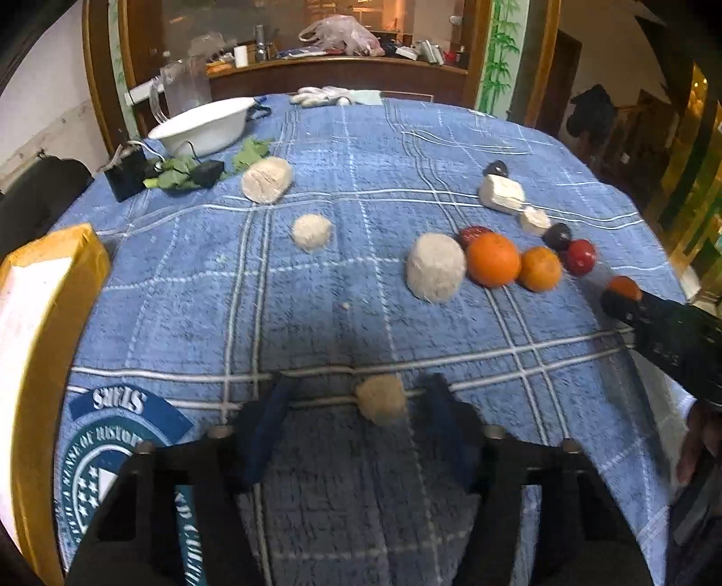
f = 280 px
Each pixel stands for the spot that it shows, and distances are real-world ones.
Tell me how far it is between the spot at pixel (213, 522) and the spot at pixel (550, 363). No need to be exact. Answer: Just about 159 mm.
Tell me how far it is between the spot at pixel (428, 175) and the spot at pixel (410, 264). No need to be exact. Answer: Just about 138 mm.
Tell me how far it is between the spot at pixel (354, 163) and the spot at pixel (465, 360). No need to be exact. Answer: Just about 198 mm.
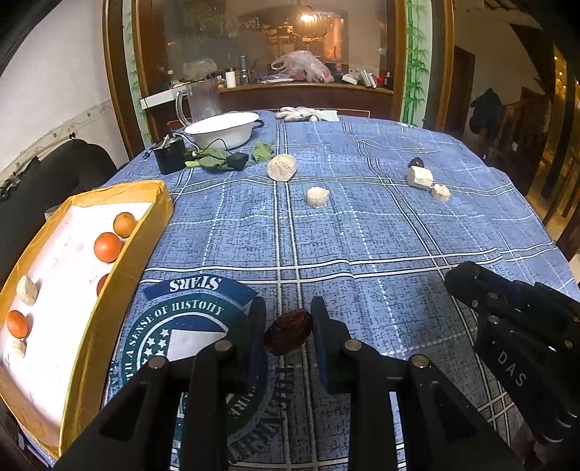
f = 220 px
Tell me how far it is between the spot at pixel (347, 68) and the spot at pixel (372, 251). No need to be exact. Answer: Just about 959 mm.
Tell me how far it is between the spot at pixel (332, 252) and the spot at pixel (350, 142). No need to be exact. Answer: Just about 283 mm.
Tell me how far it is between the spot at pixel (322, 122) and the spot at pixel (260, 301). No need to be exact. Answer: Just about 456 mm.
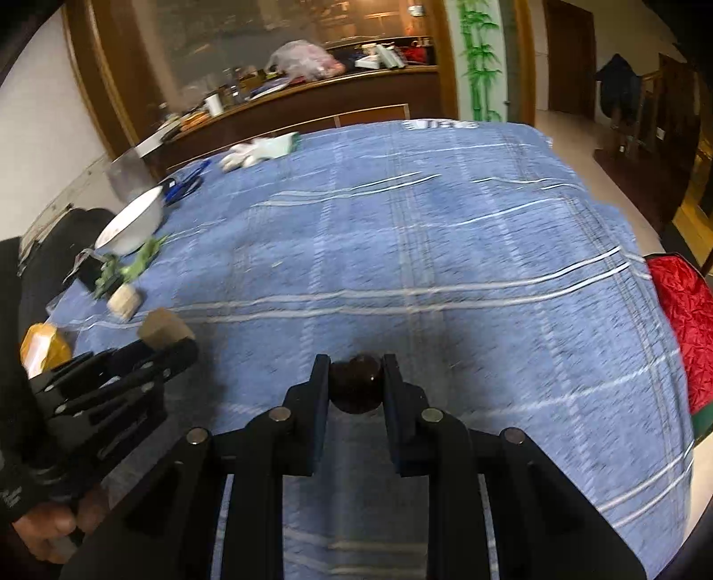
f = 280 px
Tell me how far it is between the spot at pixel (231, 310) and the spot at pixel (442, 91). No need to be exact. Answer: Just about 701 mm.
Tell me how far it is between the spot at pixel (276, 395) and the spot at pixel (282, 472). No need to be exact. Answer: Just about 84 mm.
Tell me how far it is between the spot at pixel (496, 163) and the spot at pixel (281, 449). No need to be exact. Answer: Just about 300 mm.
